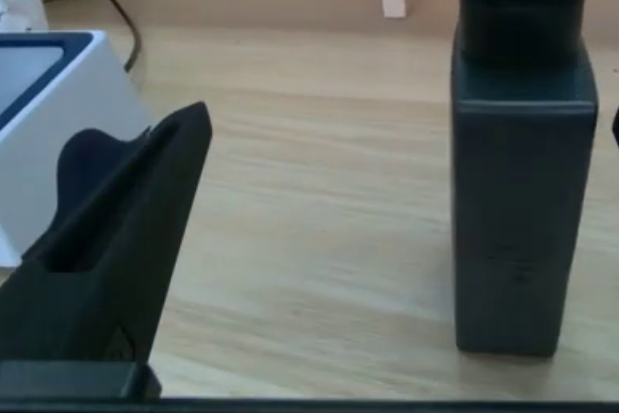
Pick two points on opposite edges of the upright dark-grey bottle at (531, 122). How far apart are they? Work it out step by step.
Real size ≈ 3.1 cm
Endpoints: (452, 122), (595, 122)
Size in pixels = 595 - 452 = 143 px
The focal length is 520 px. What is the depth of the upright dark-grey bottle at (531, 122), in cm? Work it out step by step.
Distance from the camera = focal length × real size / size in pixels = 520 × 3.1 / 143 = 11.3 cm
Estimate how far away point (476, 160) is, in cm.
12.3
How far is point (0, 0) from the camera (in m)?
0.400
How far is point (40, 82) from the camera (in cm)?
25.1
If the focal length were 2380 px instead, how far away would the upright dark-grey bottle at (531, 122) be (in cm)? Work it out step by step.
Distance from the camera = focal length × real size / size in pixels = 2380 × 3.1 / 143 = 51.6 cm
